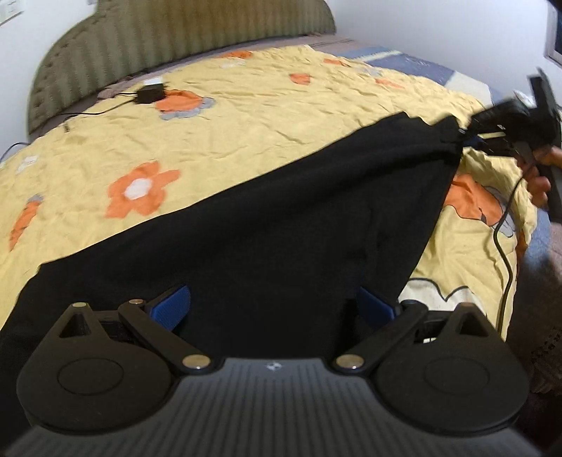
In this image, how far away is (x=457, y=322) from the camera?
70mm

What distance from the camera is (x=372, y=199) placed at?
0.757 feet

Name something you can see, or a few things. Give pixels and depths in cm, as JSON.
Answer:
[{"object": "charger", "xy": [150, 94], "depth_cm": 47.7}, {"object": "padded green headboard", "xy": [176, 39], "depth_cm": 89.9}, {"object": "bed", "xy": [246, 116], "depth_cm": 37.5}]

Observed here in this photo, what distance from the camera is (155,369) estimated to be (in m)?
0.054

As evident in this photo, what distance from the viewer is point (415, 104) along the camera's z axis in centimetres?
42.9

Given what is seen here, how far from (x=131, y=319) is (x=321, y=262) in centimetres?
13.8

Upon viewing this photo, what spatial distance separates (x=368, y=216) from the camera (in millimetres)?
217

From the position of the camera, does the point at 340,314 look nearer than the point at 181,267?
Yes

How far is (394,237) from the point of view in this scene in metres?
0.202

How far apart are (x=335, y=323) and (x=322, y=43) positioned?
150.9 centimetres

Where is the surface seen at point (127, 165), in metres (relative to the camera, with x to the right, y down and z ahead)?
(-0.190, -0.076, 0.299)

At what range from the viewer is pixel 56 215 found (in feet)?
0.785

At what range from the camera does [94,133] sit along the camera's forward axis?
1.273ft

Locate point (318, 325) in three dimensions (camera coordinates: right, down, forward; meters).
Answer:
(0.028, 0.064, 0.155)

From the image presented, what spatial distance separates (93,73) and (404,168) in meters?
1.080

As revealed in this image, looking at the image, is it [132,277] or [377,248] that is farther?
[377,248]

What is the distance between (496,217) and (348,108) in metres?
0.283

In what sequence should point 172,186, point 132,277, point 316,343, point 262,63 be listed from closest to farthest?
point 316,343 < point 132,277 < point 172,186 < point 262,63
